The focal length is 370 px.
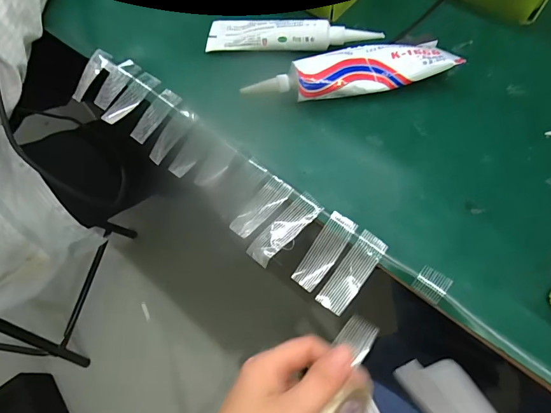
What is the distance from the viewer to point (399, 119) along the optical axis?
303 millimetres

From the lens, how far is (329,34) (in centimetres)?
32.4

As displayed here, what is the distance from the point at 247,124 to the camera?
0.308 meters

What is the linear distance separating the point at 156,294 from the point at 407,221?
0.866 m

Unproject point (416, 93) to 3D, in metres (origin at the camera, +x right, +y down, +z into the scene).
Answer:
(0.118, -0.095, 0.313)

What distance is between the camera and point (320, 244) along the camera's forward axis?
10.46 inches

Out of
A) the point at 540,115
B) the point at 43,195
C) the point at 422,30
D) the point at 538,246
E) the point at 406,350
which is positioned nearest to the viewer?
the point at 538,246

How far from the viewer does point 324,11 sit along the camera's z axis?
349 mm

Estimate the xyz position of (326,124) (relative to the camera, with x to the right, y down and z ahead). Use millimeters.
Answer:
(41, -66, 300)

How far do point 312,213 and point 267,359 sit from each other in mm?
104

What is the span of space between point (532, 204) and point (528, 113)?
85 mm

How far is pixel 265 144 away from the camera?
298 mm

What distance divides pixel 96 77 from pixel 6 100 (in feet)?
0.310

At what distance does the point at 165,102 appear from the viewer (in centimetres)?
32.5

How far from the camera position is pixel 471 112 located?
303 millimetres

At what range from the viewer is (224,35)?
1.130ft

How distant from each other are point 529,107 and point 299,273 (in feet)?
0.766

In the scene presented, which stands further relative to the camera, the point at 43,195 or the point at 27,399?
the point at 27,399

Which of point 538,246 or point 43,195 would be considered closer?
point 538,246

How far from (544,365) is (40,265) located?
2.102 feet

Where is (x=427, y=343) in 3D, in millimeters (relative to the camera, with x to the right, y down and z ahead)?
(178, 161, 438)

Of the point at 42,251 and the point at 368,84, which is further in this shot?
the point at 42,251

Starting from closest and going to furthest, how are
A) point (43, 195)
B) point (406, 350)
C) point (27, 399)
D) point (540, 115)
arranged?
1. point (540, 115)
2. point (406, 350)
3. point (43, 195)
4. point (27, 399)
